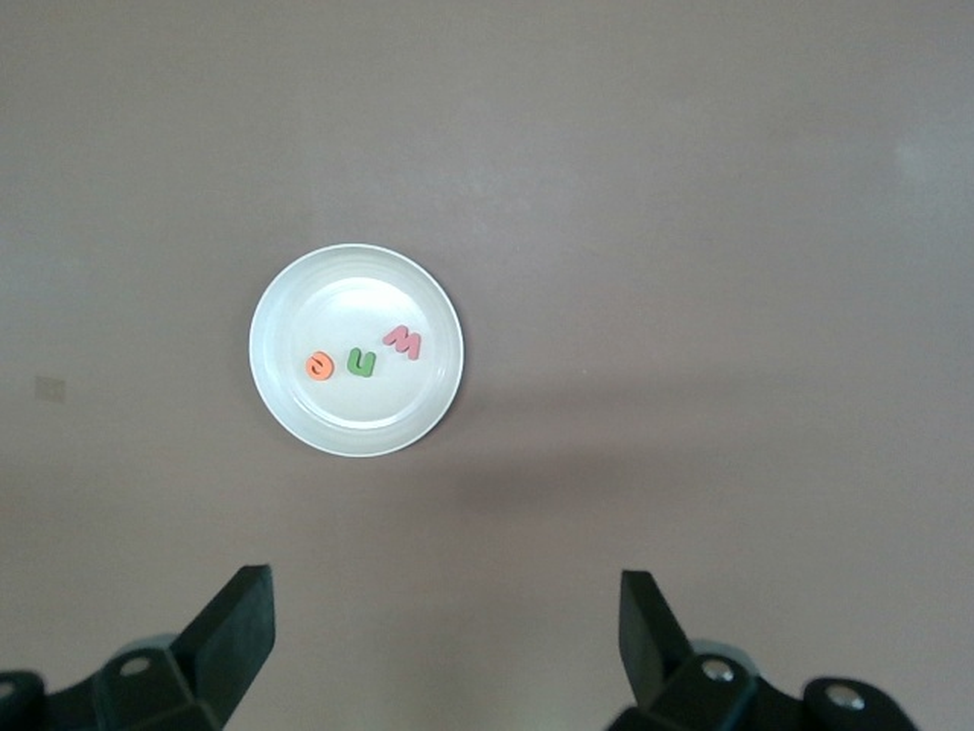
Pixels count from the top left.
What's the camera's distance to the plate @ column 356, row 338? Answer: about 56.0 cm
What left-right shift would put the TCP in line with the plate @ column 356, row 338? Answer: left: 11.3 cm
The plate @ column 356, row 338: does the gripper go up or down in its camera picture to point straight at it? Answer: up
